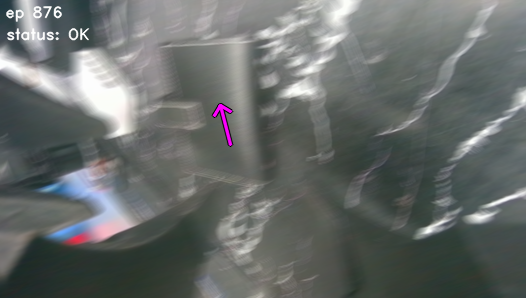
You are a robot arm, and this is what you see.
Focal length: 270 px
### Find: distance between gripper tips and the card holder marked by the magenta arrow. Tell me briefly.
2.6 in away.

